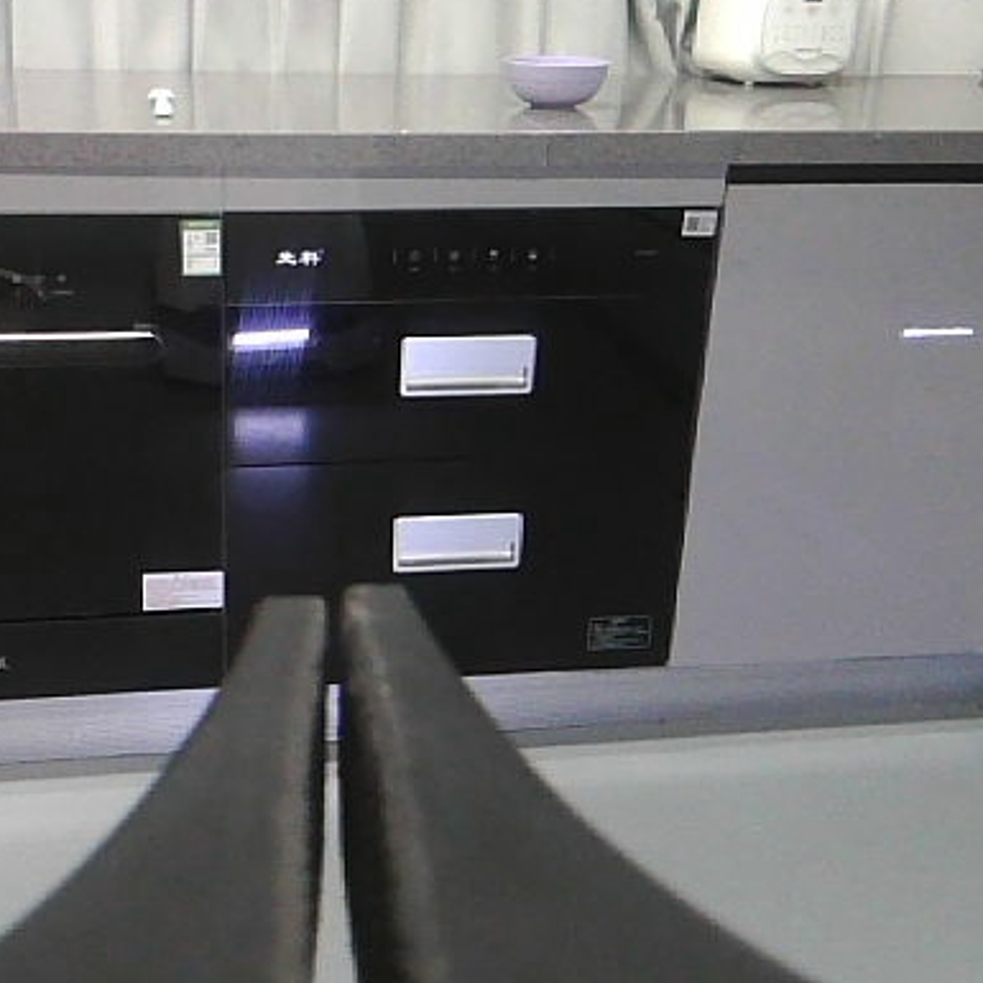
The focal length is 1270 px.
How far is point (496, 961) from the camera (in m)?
0.06
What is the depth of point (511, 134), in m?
1.41
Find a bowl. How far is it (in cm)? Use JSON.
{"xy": [552, 80], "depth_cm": 155.5}
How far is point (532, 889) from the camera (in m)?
0.07
